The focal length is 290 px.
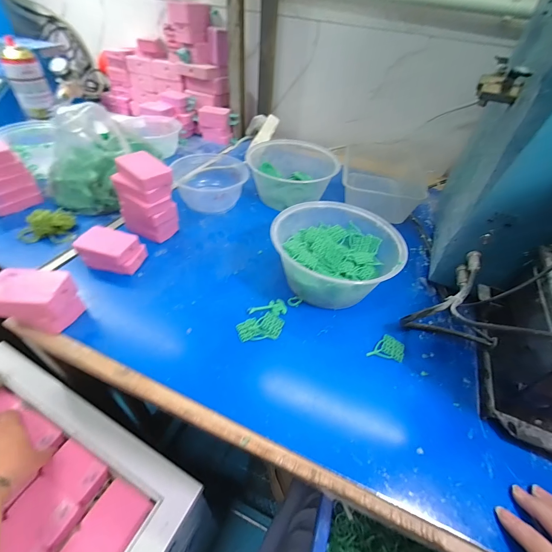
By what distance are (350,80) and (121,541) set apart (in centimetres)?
91.9

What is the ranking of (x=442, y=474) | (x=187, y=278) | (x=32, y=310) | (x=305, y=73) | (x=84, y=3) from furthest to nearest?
(x=84, y=3), (x=305, y=73), (x=187, y=278), (x=32, y=310), (x=442, y=474)

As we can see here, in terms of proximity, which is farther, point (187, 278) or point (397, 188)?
point (397, 188)

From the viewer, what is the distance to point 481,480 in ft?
0.851

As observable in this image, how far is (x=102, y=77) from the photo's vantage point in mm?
910

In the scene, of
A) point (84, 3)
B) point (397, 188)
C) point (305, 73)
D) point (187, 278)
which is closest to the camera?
point (187, 278)

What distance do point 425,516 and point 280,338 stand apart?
0.201 m

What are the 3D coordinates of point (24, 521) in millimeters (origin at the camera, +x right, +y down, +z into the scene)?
(-295, 289, 346)

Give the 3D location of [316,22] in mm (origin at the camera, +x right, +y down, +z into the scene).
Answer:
(86, -543, 628)

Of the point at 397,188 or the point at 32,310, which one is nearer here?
the point at 32,310

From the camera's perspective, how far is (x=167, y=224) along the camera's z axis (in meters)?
0.444

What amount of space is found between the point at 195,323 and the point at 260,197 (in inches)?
11.71

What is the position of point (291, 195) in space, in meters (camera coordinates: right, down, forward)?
(0.030, -0.149, 0.542)

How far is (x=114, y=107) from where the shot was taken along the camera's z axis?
83.5 cm

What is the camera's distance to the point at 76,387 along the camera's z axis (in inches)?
17.26

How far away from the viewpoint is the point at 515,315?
30.3 cm

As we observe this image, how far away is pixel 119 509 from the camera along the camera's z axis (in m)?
0.367

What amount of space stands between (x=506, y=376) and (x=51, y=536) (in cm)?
52.4

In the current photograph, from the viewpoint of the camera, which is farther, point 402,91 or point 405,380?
point 402,91

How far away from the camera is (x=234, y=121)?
737 millimetres

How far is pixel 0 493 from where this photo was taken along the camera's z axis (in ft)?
0.961

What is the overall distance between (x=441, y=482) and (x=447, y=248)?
0.266m

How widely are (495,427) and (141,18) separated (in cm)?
111.1
